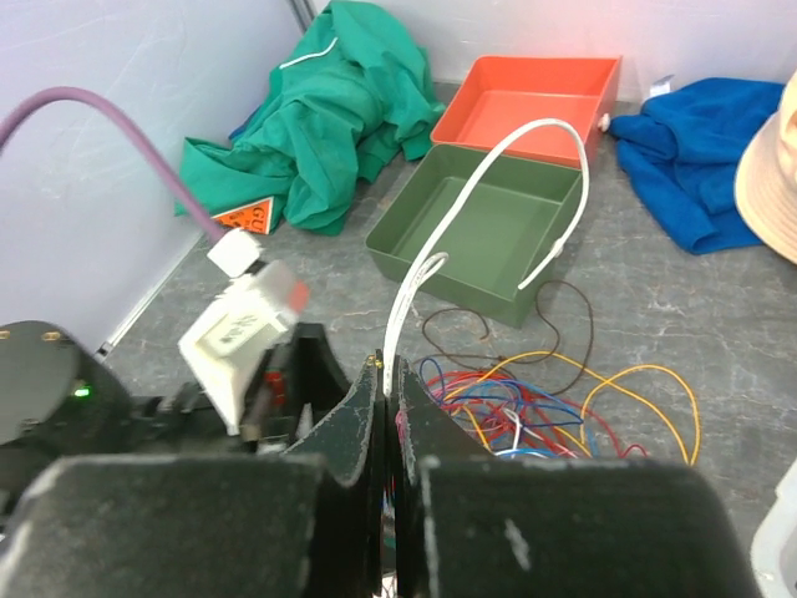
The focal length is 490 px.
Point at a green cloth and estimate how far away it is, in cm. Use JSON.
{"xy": [339, 112], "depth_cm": 61.4}
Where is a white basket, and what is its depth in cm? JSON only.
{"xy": [773, 553], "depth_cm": 28.4}
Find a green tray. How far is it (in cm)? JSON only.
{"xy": [521, 206], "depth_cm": 60.8}
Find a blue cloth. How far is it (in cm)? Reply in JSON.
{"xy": [679, 150], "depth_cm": 54.0}
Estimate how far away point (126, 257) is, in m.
0.746
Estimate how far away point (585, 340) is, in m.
0.495
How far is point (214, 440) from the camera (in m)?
0.241
